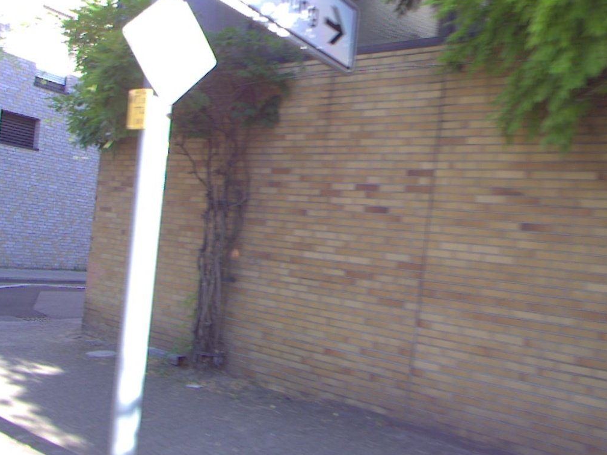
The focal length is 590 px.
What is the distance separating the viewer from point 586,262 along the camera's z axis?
378cm

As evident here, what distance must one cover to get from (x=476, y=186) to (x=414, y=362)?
1.37 metres

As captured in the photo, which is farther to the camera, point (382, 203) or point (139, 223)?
point (139, 223)

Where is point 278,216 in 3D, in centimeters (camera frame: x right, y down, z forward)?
(-22, -9, 550)

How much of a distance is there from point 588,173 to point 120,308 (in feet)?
16.8

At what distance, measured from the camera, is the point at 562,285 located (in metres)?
3.85

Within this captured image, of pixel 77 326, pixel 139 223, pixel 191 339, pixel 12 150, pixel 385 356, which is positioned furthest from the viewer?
pixel 12 150

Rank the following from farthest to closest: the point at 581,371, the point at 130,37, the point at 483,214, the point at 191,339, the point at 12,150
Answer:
the point at 12,150 → the point at 191,339 → the point at 483,214 → the point at 581,371 → the point at 130,37

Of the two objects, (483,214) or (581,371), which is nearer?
(581,371)

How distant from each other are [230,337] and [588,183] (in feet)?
11.4

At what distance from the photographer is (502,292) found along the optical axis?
4.11 metres

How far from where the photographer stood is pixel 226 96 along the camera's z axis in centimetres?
603

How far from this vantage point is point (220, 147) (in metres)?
6.09

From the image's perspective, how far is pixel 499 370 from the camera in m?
4.05

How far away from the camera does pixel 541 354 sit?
3.90 metres

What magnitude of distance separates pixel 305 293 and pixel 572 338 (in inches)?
90.1

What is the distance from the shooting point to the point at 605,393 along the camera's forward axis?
3.60 metres

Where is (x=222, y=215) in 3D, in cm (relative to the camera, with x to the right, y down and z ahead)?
(-76, -10, 574)

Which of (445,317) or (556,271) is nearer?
(556,271)

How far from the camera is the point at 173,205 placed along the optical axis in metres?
6.34

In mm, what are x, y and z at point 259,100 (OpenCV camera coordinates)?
(-398, -1142, 5730)

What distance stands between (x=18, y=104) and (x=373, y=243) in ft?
45.2

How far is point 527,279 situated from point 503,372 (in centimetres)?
66
